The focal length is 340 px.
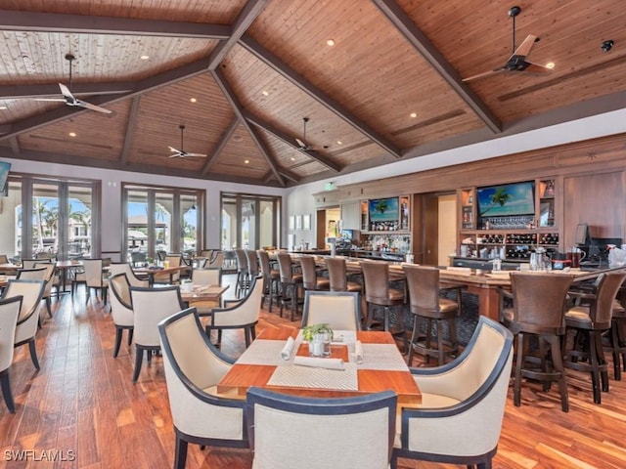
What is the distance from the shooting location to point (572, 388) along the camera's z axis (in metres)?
3.23

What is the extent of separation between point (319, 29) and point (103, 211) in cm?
790

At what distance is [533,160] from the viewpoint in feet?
19.0

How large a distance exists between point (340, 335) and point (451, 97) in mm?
5656

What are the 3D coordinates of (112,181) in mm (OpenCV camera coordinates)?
(-5859, -1561, 9852)

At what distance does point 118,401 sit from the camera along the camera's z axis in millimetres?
2953

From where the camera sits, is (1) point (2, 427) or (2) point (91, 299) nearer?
(1) point (2, 427)

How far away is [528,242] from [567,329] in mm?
3042

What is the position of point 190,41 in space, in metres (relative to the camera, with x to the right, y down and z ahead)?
(-2.14, -3.36, 5.85)

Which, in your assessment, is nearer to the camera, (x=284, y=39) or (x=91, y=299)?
(x=284, y=39)

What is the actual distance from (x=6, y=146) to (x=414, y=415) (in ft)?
35.7

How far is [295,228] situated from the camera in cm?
1277

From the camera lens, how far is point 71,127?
8.20 meters

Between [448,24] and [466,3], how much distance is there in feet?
1.25

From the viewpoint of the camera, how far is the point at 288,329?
8.24 ft

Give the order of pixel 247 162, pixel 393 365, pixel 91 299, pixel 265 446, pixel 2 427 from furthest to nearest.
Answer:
pixel 247 162, pixel 91 299, pixel 2 427, pixel 393 365, pixel 265 446

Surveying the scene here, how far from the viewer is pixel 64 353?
4.13 meters

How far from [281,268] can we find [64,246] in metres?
7.23

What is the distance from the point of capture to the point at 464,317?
3.86 meters

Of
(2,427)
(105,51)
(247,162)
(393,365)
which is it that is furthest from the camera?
(247,162)

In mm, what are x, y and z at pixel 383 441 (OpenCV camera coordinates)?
(216, 631, 1026)

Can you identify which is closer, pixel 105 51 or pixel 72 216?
pixel 105 51

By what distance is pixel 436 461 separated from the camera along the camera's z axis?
1556 millimetres
